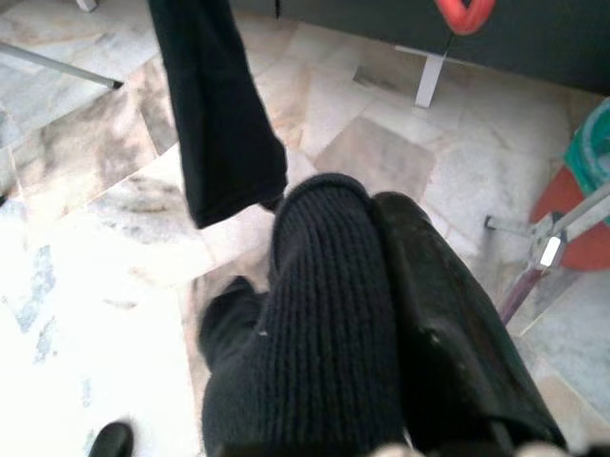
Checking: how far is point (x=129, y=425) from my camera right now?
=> ~67.3 centimeters
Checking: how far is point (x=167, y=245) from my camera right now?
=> ~83.3 centimeters
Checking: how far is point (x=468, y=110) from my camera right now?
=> ~95.1 centimeters
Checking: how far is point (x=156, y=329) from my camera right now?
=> ~74.9 centimeters
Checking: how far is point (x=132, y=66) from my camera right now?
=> ~109.7 centimeters
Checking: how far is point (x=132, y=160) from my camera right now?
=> ~94.7 centimeters
